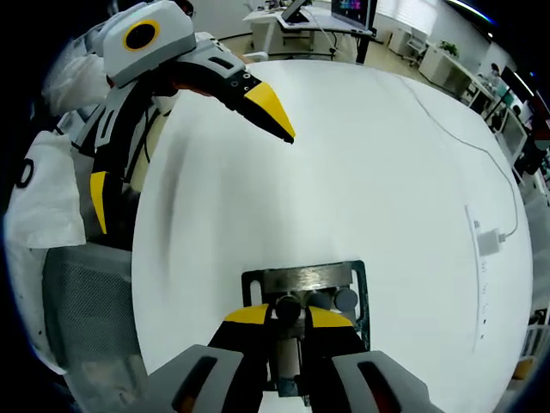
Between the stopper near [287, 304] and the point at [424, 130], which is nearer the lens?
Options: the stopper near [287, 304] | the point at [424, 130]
the stopper near [287, 304]
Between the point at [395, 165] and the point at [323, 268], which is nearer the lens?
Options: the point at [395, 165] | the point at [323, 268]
the point at [323, 268]
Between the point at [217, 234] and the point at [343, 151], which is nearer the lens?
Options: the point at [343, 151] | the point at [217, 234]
the point at [217, 234]
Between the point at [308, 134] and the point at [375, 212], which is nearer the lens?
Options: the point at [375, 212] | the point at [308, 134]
the point at [375, 212]
